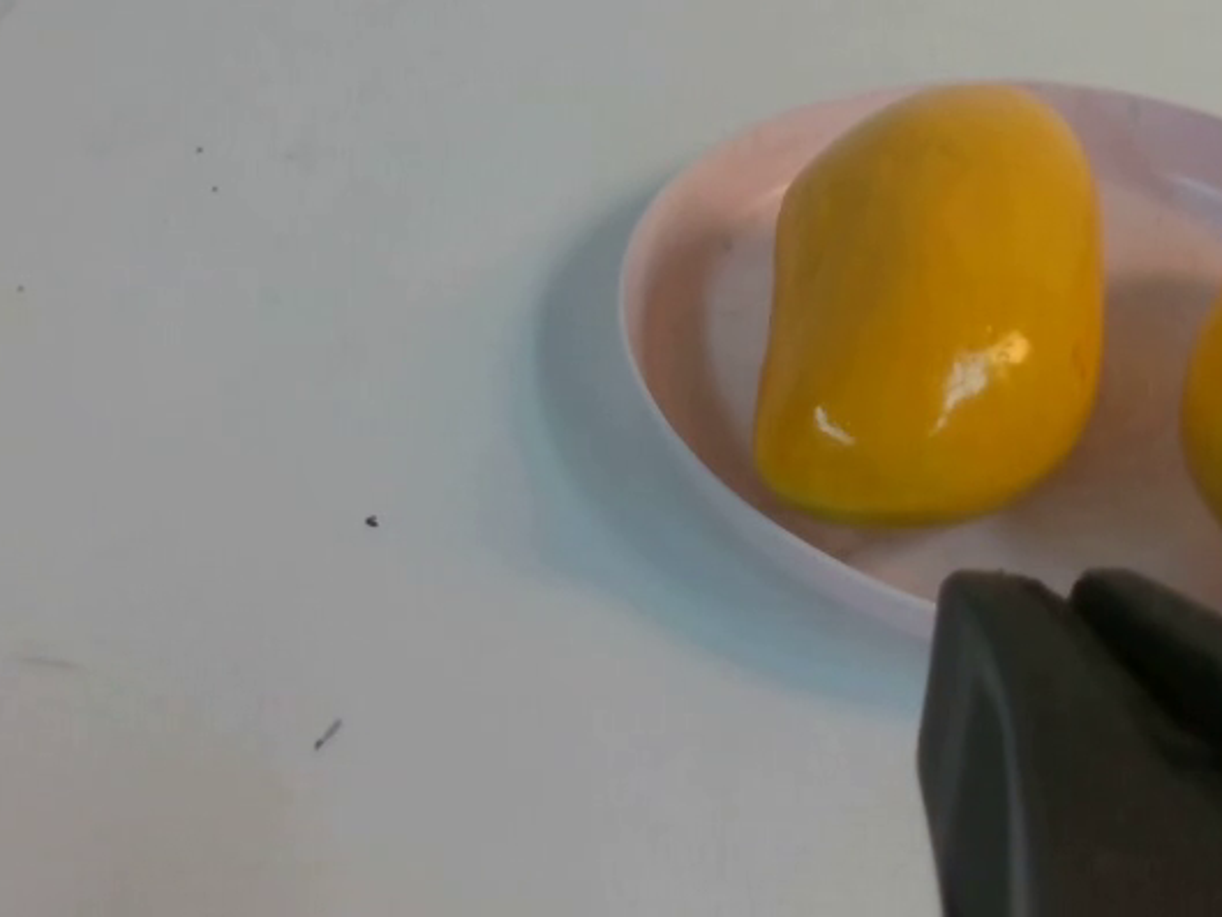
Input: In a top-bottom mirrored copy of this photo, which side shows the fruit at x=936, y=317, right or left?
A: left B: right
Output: B
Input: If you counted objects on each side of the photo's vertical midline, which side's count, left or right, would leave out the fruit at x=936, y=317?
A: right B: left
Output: B
